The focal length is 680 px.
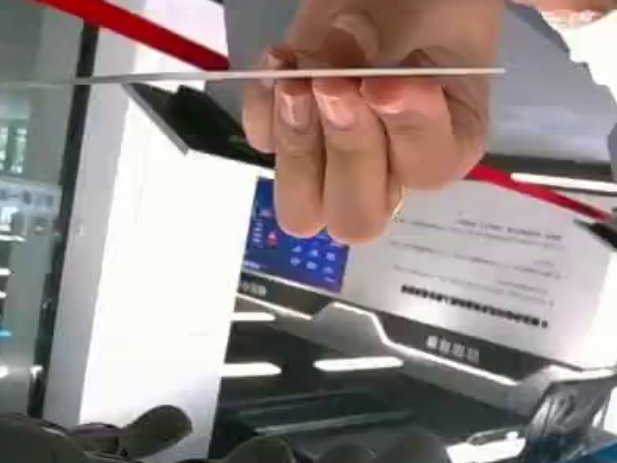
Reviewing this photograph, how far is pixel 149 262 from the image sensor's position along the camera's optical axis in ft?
11.491

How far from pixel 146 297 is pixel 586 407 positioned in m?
3.418

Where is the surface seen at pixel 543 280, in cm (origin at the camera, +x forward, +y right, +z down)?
(647.7, 219.2, 46.6)

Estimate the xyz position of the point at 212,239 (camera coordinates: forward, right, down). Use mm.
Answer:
(3773, -539, 47)

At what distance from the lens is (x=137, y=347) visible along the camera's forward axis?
351.8cm

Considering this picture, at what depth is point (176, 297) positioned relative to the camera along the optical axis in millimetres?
3654

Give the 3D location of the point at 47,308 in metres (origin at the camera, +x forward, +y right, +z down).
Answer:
(3.522, -1.394, 0.410)

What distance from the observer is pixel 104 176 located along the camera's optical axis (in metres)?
3.333

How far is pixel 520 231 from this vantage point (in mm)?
6638

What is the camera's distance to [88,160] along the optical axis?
3.414 m

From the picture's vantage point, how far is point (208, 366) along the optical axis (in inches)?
152.91

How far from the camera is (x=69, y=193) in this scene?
11.385 feet

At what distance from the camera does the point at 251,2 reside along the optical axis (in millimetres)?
1421
